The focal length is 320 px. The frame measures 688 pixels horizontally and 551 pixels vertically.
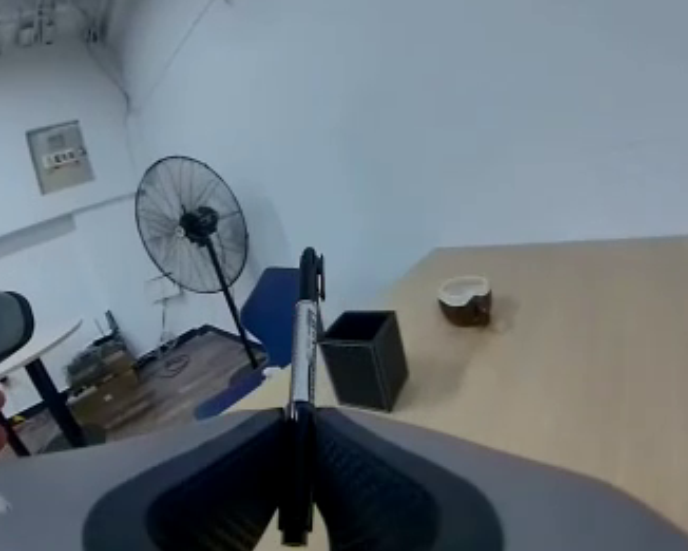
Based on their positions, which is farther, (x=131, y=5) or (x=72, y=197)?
(x=72, y=197)

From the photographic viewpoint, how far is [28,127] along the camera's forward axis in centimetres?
170.3

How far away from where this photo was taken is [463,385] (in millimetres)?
462

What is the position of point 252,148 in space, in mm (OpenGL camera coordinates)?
(-452, 637, -1480)

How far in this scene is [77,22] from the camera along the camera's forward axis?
1675 mm

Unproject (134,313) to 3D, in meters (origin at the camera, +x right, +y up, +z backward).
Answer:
(-1.871, -0.368, -2.498)

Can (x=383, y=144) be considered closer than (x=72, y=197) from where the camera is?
Yes

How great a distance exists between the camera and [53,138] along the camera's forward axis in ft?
6.155

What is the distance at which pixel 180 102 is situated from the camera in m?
1.711

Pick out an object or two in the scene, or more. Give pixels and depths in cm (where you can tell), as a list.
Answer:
- marker [302, 343]
- pen holder [364, 355]: 42.5 cm

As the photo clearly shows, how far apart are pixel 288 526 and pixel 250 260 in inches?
74.59

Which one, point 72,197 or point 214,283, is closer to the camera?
point 214,283

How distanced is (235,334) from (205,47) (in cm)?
212.3

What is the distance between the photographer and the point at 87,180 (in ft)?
6.994

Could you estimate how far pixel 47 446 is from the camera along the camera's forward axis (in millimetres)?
1549

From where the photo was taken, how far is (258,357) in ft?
7.064

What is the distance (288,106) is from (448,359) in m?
1.177

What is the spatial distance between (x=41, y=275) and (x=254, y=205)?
6.688ft
